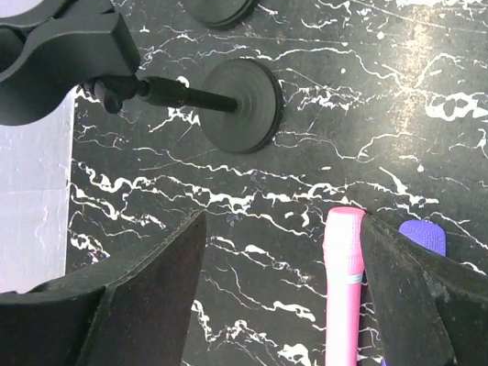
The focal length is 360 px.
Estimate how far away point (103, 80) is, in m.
0.232
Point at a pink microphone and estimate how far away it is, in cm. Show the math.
Position in the image: (343, 256)
Opposite edges: (327, 301), (360, 302)
Apparent size = sqrt((360 - 327)^2 + (302 - 301)^2) = 33 px
True size ≈ 3.3 cm
Distance = focal length * true size / apparent size = 360 * 3.3 / 33 = 36.0 cm
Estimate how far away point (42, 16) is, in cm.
19.5
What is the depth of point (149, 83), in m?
0.285
